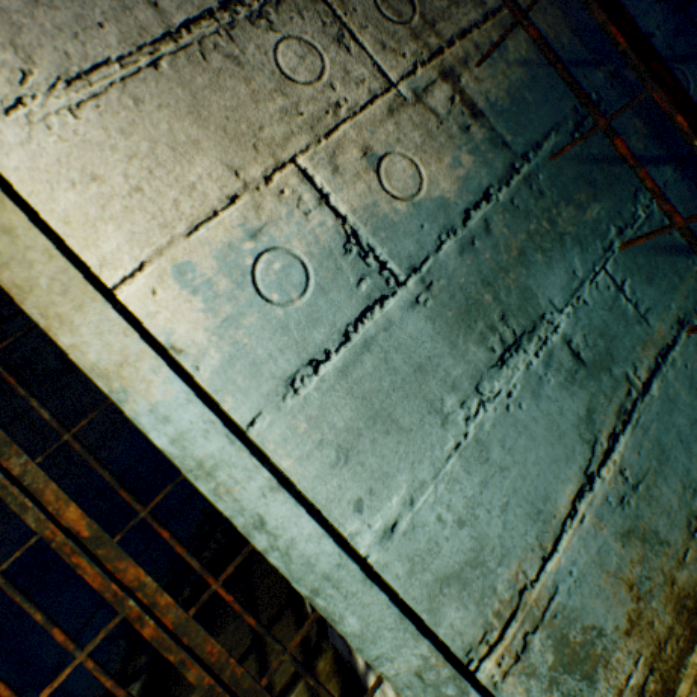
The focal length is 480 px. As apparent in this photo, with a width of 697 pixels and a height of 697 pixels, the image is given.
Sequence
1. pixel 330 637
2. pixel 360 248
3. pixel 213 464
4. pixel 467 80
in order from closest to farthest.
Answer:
pixel 213 464 → pixel 360 248 → pixel 467 80 → pixel 330 637

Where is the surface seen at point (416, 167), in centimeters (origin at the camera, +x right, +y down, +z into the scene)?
(15, -41, 108)

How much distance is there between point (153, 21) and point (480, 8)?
0.84 m

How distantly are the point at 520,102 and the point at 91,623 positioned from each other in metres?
4.44

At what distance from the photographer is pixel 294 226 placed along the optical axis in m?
0.95

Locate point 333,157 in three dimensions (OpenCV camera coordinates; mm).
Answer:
(-33, -405, 1005)

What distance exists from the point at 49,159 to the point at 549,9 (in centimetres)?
136

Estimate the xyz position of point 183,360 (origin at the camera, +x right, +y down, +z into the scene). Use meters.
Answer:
(-0.29, 0.02, 0.85)

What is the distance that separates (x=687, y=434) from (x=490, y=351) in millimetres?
624

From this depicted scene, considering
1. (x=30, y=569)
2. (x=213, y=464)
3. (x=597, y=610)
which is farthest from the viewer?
(x=30, y=569)

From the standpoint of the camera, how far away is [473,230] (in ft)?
3.65

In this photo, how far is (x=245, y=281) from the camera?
896 millimetres

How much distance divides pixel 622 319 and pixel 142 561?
4.57 metres

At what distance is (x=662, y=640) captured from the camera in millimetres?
1129

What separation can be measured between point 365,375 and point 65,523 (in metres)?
0.95

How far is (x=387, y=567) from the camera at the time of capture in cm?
93

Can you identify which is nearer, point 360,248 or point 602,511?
point 360,248

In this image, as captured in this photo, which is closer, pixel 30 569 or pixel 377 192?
pixel 377 192

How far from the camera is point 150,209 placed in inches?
33.5

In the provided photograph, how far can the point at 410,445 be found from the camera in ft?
3.19

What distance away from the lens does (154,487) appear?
4.89 meters

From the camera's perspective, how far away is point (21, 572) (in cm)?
359

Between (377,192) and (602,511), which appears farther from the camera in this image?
(602,511)
